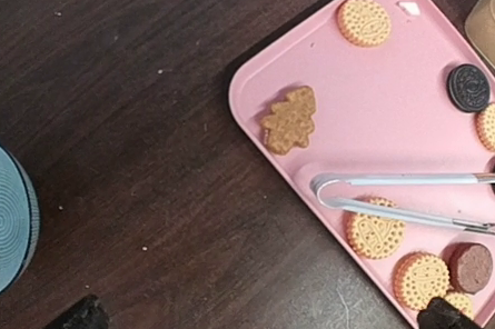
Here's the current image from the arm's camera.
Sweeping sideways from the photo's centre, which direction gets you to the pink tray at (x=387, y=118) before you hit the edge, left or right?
right
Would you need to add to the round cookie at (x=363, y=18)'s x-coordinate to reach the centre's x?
no
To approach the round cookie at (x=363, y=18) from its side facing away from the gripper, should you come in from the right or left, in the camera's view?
right
